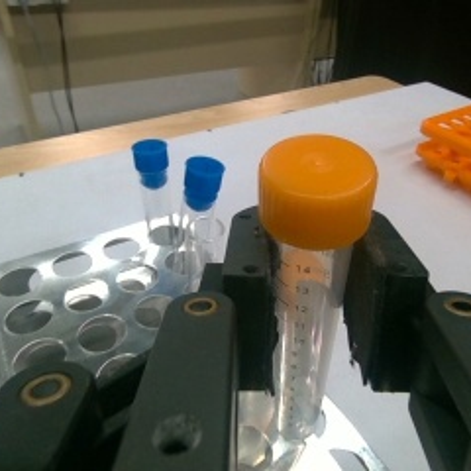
- the blue cap at (205, 169) measured width: 1.4 centimetres
- approx. length of the blue cap at (205, 169): 2.1 centimetres
- line length the blue cap at (205, 169) to the orange-capped tube at (316, 171): 9.5 centimetres
- the blue-capped tube at (150, 150) depth (from camera): 19.0 centimetres
